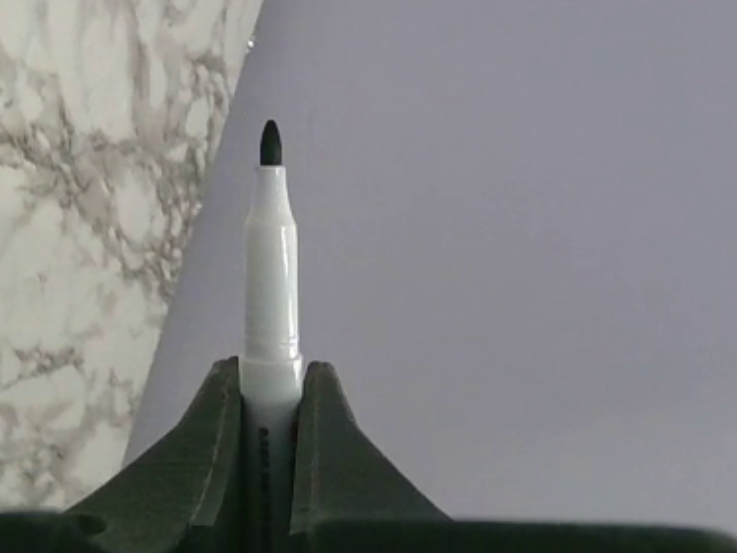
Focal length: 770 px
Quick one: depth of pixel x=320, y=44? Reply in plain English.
From where the picture was taken, pixel x=320, y=44 is about 79.8 centimetres away.
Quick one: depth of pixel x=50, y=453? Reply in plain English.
From where the picture was taken, pixel x=50, y=453 is about 56.0 centimetres away.
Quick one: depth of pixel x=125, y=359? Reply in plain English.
From where the picture was taken, pixel x=125, y=359 is about 65.4 centimetres away.
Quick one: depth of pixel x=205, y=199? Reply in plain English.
From where the picture was taken, pixel x=205, y=199 is about 77.3 centimetres away.
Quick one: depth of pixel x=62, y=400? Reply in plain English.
From where the picture was taken, pixel x=62, y=400 is about 55.6 centimetres away.
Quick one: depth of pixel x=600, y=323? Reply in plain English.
From where the picture was taken, pixel x=600, y=323 is about 73.4 centimetres away.
